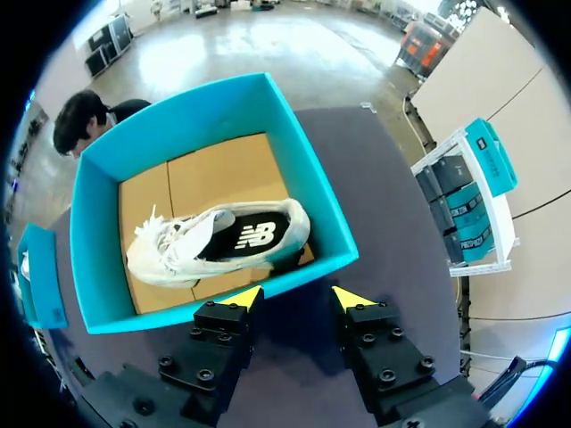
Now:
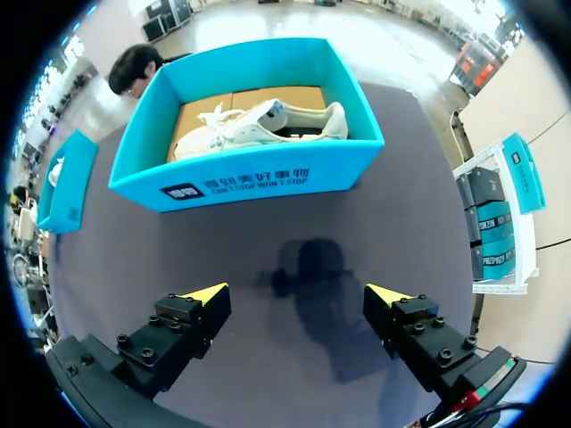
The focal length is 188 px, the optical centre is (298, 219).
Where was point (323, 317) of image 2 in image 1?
[321, 377]
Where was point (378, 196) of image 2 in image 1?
hidden
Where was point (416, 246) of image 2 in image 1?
[394, 293]
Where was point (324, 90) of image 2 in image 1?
[270, 139]
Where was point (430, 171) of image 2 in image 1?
[401, 207]
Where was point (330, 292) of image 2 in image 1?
[322, 359]
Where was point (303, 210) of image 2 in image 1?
[278, 299]
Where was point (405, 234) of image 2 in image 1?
[382, 286]
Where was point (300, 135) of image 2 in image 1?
[254, 229]
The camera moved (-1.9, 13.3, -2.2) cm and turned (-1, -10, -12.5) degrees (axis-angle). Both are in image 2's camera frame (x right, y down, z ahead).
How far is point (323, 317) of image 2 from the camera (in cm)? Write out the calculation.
Match in image 1: (321, 377)
Lens distortion: too large to triangulate
Depth by eye ≈ 27.3 cm
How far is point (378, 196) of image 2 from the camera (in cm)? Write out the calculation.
Match in image 1: hidden, so can't triangulate
Depth by eye ≈ 32.1 cm
